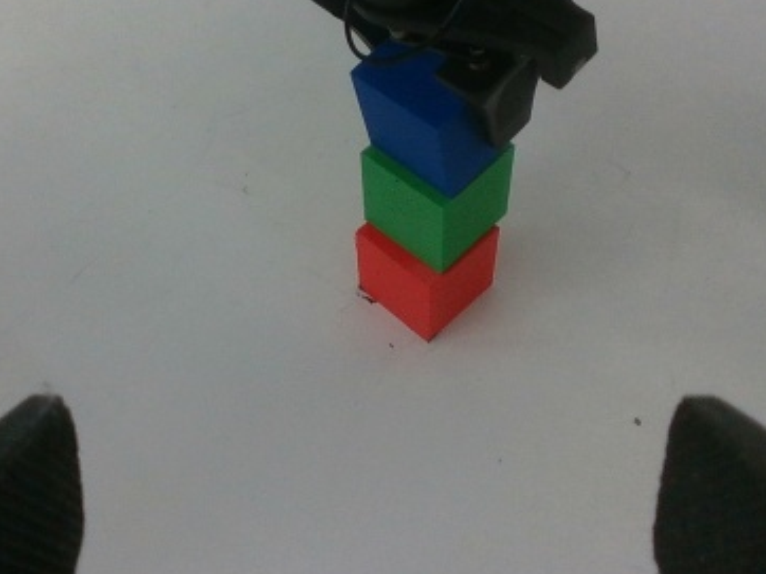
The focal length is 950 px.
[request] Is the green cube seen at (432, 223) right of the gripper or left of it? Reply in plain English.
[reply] To center on the green cube seen at (432, 223), the arm must translate right.
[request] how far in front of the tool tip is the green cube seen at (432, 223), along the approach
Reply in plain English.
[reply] Moving straight along its axis, the tool tip reaches the level of the green cube seen at (432, 223) after 29.1 centimeters.
